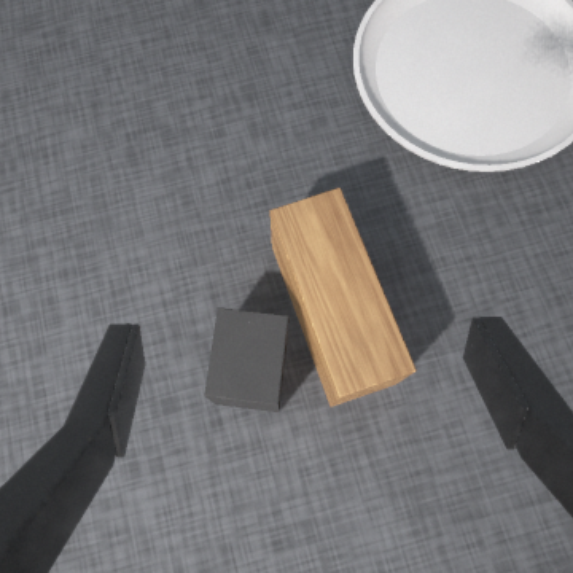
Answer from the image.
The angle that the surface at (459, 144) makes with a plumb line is 90°.
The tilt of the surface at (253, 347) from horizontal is 0°.
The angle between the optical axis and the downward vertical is 17°.
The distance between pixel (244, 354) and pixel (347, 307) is 75 mm.
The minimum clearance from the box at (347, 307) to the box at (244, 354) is 12 mm.
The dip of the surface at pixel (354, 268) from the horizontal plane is 0°.
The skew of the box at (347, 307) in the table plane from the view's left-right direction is 71°.
